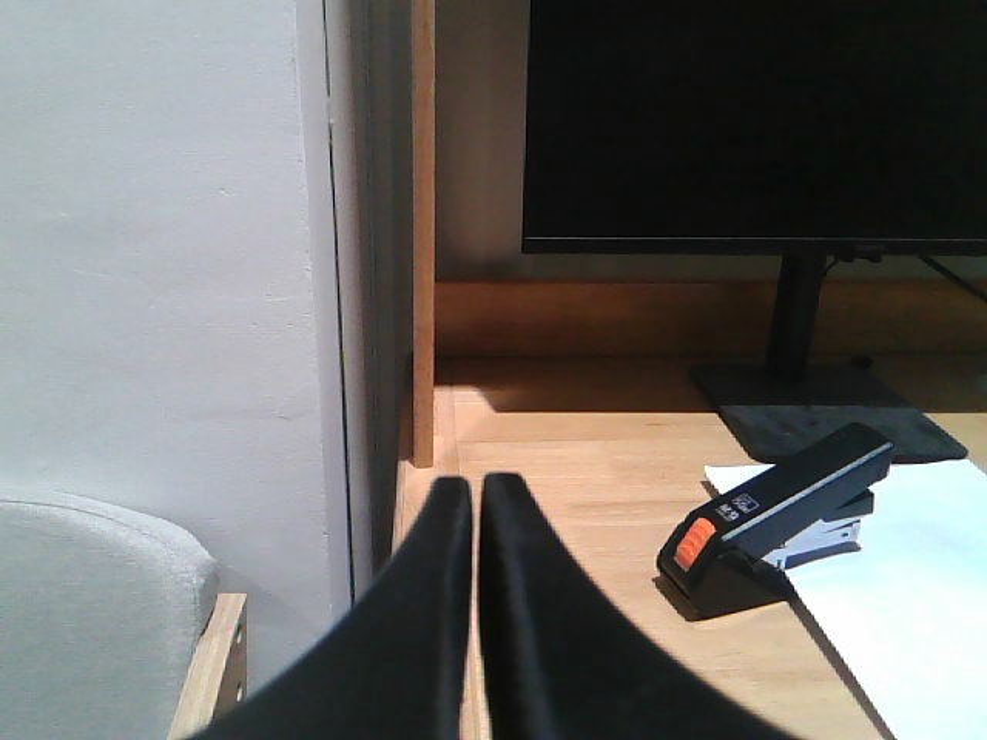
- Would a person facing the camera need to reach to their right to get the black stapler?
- no
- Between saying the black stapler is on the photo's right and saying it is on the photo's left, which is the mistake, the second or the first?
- the second
